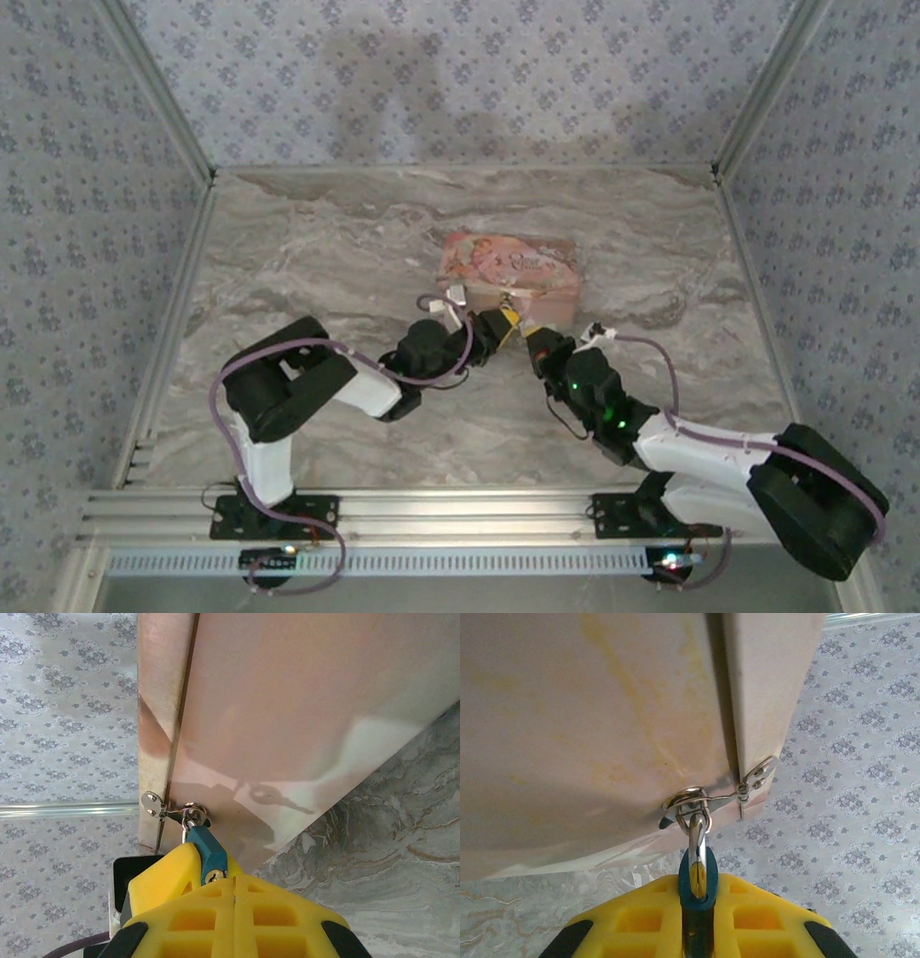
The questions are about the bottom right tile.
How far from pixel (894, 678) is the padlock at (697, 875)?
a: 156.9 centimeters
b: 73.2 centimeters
b
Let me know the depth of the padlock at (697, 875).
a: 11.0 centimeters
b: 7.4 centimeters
b
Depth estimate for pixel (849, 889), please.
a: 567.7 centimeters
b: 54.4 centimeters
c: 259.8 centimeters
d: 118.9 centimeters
b
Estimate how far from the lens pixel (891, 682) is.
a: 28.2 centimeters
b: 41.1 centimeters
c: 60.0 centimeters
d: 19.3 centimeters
c
